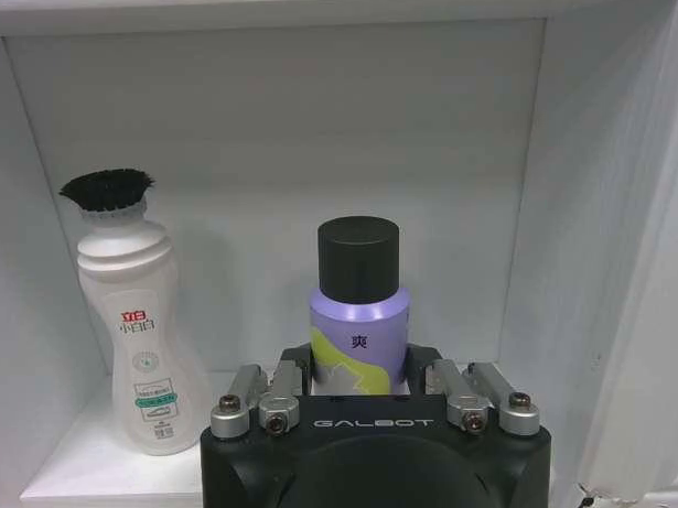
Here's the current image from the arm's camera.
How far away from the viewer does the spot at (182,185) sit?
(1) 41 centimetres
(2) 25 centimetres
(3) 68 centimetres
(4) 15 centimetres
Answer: 2
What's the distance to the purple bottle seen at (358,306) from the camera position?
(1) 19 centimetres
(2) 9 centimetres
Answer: 1
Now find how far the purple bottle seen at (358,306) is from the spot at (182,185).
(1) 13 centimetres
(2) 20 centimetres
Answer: 1
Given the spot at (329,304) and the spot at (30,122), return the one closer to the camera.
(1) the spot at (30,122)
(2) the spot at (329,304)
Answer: 2
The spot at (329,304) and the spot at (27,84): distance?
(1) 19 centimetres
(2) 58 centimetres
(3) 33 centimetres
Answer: 1
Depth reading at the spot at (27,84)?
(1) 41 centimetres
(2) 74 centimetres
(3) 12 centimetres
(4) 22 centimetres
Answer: 4
